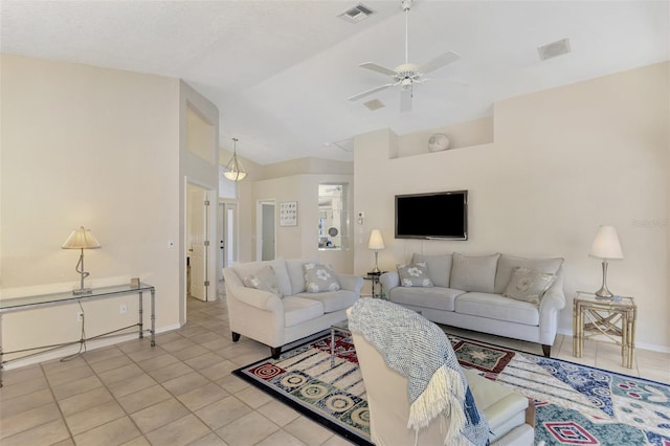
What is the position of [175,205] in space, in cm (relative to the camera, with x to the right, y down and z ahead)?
(-213, -23, 416)

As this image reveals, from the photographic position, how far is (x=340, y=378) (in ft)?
9.14

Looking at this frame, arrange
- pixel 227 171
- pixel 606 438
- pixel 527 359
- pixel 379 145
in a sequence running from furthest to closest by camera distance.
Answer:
pixel 227 171 > pixel 379 145 > pixel 527 359 > pixel 606 438

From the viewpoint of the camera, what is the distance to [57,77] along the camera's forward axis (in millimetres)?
3322

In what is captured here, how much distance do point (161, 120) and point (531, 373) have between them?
5.01 m

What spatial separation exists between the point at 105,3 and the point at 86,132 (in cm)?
150

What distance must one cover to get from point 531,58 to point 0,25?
516 cm

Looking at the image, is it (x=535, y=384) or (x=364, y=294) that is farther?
(x=364, y=294)

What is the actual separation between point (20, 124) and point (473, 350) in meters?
5.24

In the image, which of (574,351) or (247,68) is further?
(247,68)

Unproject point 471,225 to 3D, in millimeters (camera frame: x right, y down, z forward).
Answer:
(2036, 39, 4652)

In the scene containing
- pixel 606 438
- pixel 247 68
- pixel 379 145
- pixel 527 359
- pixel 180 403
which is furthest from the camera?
pixel 379 145

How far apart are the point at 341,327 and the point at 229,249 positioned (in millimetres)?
6329

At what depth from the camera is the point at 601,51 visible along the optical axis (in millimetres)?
3303

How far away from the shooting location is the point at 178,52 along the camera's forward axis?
11.5ft

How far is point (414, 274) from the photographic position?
14.6ft

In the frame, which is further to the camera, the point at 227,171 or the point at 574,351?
the point at 227,171

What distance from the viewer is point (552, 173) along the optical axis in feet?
13.1

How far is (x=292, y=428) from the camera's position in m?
2.13

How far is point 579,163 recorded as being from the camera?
382cm

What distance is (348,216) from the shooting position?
24.7ft

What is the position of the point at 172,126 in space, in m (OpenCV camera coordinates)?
(-2.14, -1.27, 4.11)

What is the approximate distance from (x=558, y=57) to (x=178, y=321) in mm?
5606
